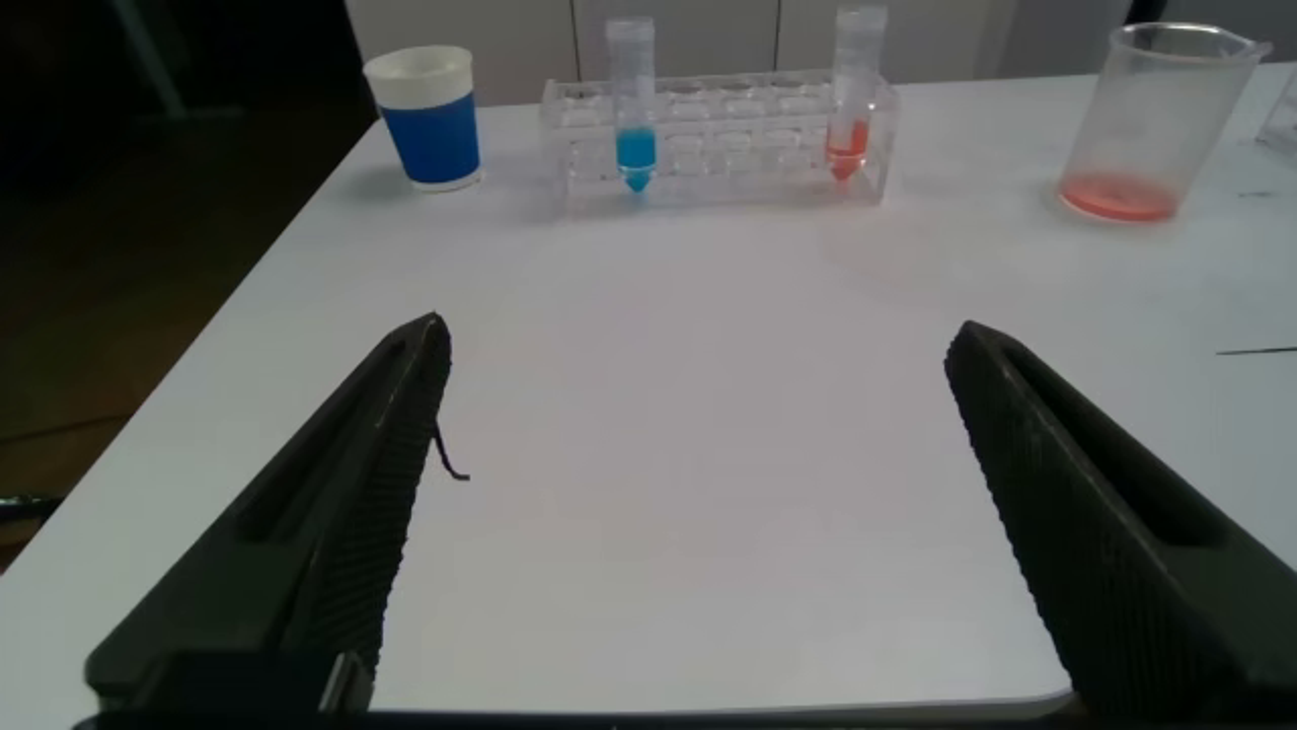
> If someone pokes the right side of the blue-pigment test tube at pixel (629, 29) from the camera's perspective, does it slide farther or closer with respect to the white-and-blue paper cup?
Closer
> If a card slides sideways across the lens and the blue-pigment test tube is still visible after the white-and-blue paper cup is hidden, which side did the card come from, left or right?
Left
